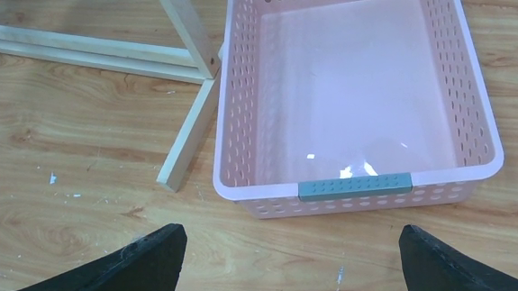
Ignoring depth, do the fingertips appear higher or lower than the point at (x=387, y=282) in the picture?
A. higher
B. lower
A. higher
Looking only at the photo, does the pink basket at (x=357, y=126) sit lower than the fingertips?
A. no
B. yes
A. no
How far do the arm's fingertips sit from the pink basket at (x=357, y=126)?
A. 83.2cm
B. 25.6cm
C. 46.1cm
B. 25.6cm
